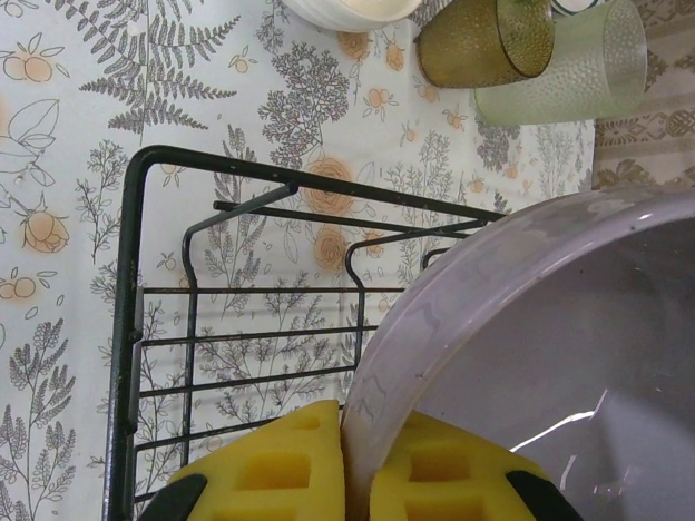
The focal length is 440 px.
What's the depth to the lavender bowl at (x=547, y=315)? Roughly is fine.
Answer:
About 12 cm from the camera.
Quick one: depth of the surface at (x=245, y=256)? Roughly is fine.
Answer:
Close to 26 cm.
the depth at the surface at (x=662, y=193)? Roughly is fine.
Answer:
7 cm, roughly.
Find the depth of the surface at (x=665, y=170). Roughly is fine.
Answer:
Maybe 51 cm.
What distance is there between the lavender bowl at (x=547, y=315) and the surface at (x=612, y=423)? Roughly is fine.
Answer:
About 4 cm apart.
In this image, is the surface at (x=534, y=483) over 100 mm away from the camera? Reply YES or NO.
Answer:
NO.
